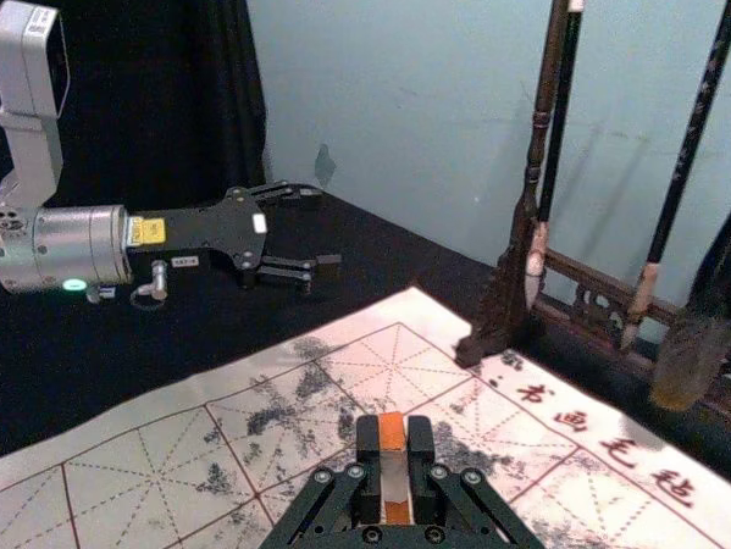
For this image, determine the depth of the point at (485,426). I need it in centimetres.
35.3 centimetres.
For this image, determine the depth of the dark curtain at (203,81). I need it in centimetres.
86.1 centimetres.
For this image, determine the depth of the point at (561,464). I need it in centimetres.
31.8 centimetres.
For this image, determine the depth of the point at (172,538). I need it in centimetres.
28.2 centimetres.
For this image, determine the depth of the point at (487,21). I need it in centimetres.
48.5 centimetres.
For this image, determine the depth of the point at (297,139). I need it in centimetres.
85.2 centimetres.
